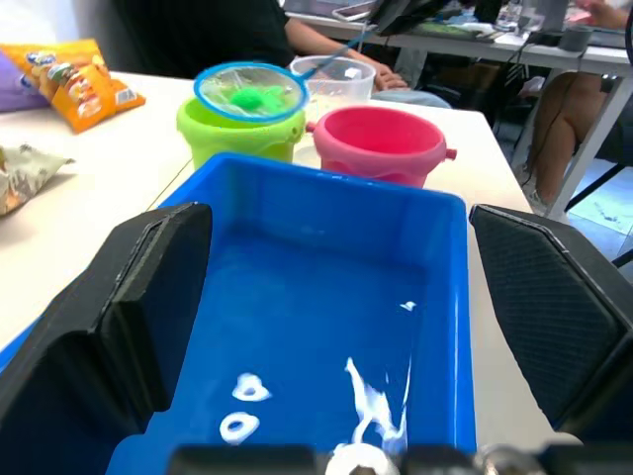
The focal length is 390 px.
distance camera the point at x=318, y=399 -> Approximately 21.0 centimetres
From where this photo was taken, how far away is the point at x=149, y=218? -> Approximately 7.5 centimetres
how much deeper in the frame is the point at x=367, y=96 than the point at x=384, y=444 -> Approximately 20.8 centimetres
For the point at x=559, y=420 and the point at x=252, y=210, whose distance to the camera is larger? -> The point at x=252, y=210
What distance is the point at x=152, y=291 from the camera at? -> Approximately 6.1 centimetres
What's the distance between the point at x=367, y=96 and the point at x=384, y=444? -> Approximately 32.4 centimetres
